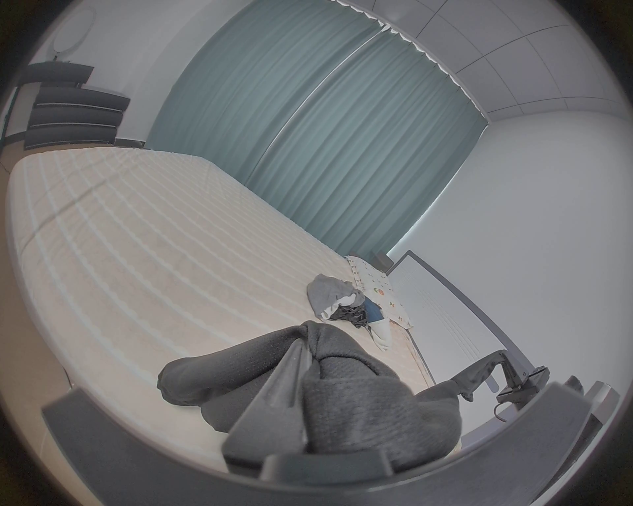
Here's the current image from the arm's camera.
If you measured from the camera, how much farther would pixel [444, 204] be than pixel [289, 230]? ~10.2 in
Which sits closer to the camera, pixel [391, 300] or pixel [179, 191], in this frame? pixel [179, 191]
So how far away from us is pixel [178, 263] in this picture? ~14.7 in
